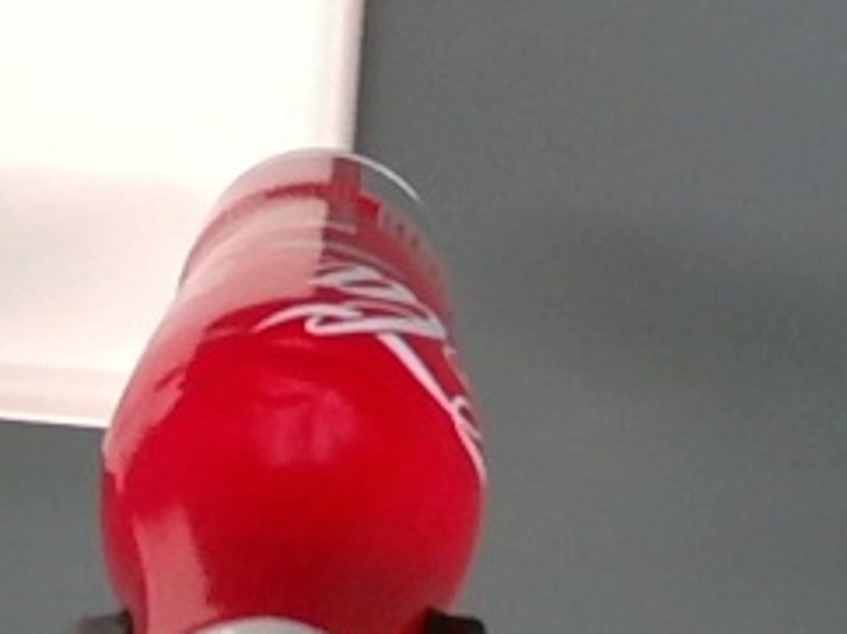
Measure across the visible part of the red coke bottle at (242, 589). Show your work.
True size ≈ 4.0 cm
Edge pixels: (114, 582), (449, 602)
Size in pixels = √((449 - 114)² + (602 - 582)²) = 336 px
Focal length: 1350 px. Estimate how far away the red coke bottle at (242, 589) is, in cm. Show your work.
Depth = focal length · true size / size in pixels = 1350 · 4.0 / 336 = 16.1 cm
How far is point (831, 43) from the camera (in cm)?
45.8
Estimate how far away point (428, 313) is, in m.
0.208
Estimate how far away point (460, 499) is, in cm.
17.6
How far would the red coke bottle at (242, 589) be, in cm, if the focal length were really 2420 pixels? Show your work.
Depth = focal length · true size / size in pixels = 2420 · 4.0 / 336 = 28.8 cm
